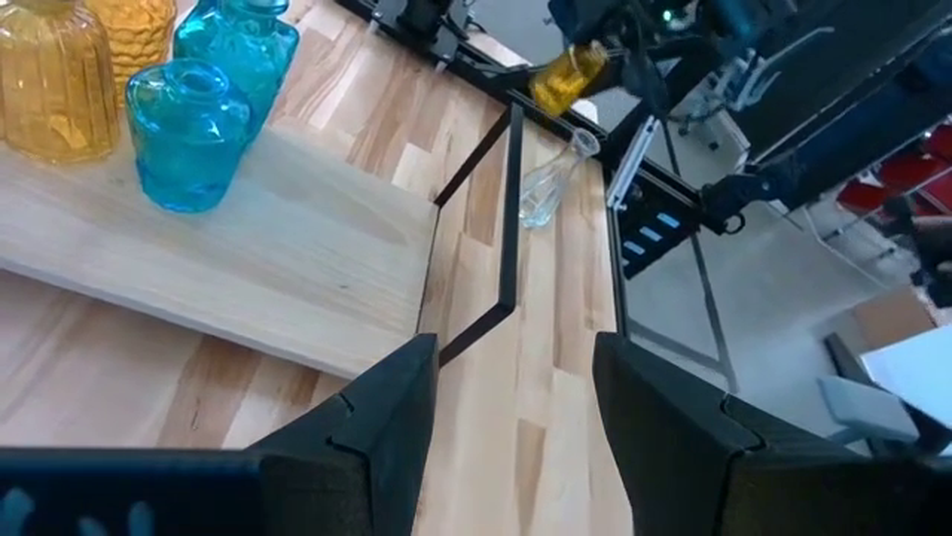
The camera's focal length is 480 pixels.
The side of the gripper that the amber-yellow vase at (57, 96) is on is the left.
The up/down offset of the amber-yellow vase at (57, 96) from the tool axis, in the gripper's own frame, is 6 cm up.
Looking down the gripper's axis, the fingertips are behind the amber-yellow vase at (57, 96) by 20 cm.
